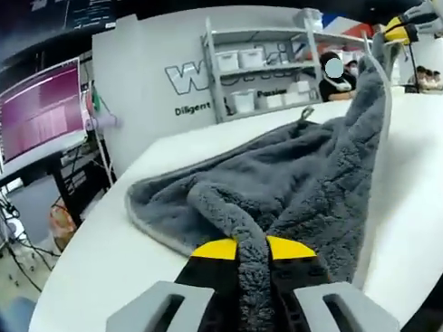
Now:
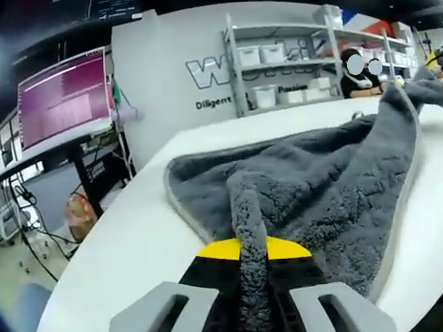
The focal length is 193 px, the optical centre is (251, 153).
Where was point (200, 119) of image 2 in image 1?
[179, 126]
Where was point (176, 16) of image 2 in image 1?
[156, 21]
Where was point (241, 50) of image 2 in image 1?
[220, 55]
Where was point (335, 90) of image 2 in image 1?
[314, 94]
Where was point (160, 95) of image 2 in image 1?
[140, 102]
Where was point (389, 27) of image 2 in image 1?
[369, 29]
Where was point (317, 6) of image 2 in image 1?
[297, 10]
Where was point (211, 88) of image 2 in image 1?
[190, 93]
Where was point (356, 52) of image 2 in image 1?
[335, 56]
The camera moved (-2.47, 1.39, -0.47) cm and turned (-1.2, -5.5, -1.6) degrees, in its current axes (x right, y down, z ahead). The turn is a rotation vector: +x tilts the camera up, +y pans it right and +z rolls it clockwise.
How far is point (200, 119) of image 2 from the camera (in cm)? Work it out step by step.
Same point in image 1: (179, 126)
Lens distortion: small
Corrected for the turn = (179, 126) rotated by (1.2, 5.5, 1.6) degrees = (200, 121)
Shift in y = 121 − 119 = 2 px, too small to triangulate
Depth by eye ≈ 272.8 cm
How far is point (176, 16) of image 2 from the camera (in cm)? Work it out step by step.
Same point in image 1: (156, 21)
Lens distortion: too large to triangulate
Depth by eye ≈ 223.1 cm
